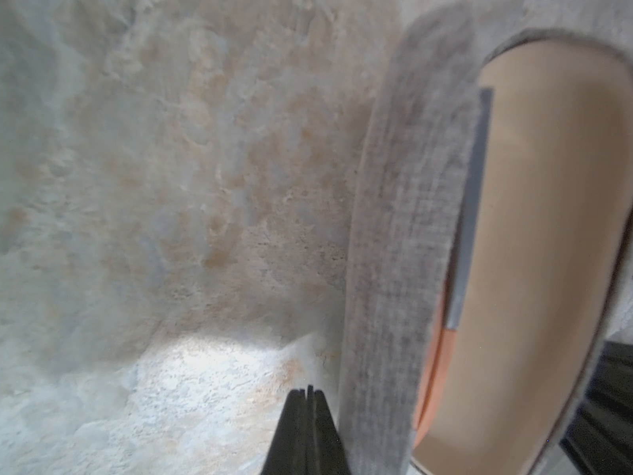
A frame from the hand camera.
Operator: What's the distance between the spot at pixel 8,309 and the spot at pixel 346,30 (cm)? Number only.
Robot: 11.6
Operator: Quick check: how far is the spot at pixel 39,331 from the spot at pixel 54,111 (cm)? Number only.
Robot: 5.6
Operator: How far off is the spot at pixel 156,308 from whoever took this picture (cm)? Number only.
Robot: 8.2
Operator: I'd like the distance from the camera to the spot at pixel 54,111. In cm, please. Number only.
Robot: 6.0
